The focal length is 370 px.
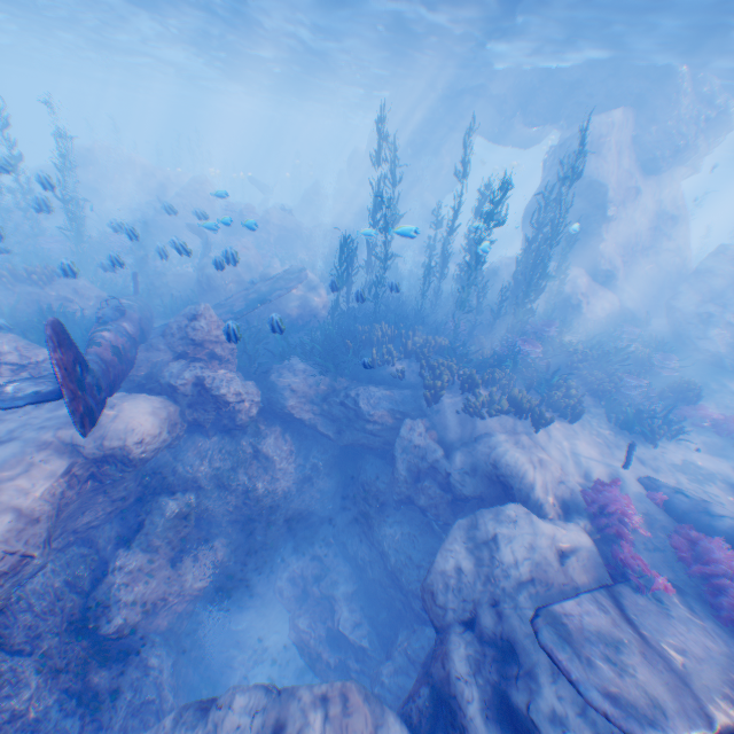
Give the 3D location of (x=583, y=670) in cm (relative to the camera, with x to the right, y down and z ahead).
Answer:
(282, 396, 479)

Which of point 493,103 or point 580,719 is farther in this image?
point 493,103

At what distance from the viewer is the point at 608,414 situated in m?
12.3

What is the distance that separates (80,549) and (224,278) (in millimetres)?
11463

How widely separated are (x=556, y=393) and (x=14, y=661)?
14085 millimetres

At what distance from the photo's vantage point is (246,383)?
11062 millimetres

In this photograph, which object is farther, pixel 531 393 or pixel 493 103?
pixel 493 103

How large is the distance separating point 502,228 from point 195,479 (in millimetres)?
41563

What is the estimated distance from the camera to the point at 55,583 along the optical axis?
7.54m

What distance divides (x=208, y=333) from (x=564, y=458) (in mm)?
10320

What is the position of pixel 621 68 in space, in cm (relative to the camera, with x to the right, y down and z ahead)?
(1279, -1505, 1848)

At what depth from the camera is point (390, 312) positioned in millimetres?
16000

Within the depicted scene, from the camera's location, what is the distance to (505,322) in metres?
16.3

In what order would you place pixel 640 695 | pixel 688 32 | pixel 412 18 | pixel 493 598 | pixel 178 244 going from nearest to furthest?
1. pixel 640 695
2. pixel 493 598
3. pixel 178 244
4. pixel 688 32
5. pixel 412 18

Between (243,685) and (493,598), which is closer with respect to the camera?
(243,685)

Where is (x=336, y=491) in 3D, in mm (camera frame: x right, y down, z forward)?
(-1049, 4294, 12664)

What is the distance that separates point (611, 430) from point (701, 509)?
3755 millimetres

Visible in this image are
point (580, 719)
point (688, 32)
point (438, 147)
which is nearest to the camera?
point (580, 719)

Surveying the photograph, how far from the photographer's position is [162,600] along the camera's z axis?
8961mm

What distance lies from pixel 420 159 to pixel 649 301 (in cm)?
2056

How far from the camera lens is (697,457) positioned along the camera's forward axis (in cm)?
1130

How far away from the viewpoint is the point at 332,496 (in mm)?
12578

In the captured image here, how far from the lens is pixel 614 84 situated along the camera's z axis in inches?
742
